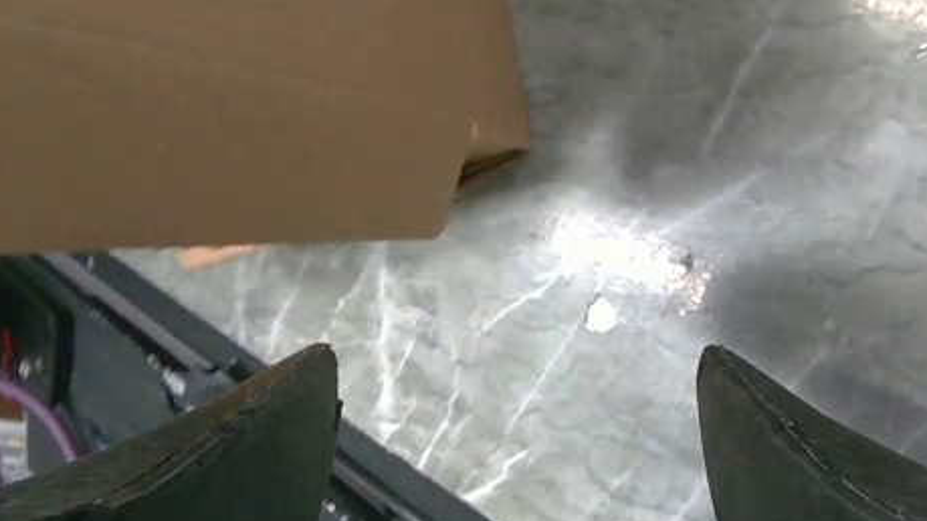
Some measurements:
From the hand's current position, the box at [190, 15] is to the left.
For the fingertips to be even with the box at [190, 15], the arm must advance 0.9 in.
